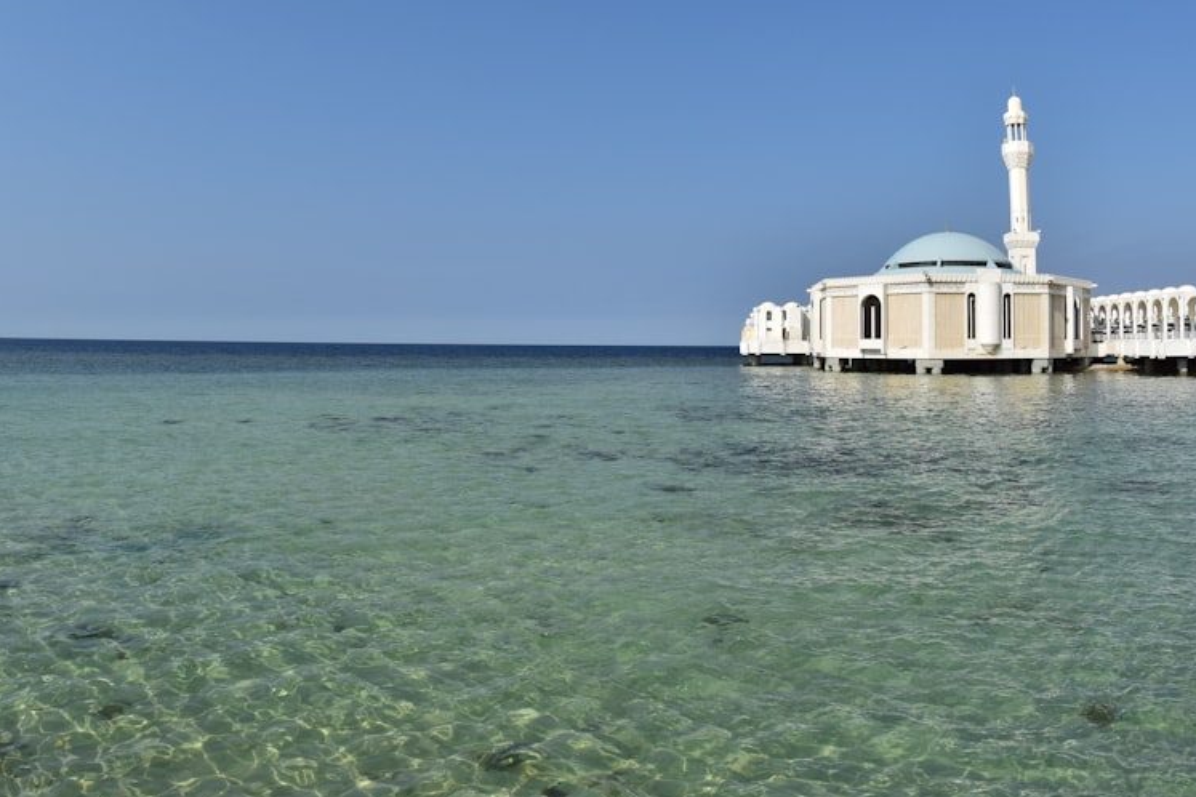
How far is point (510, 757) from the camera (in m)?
6.133
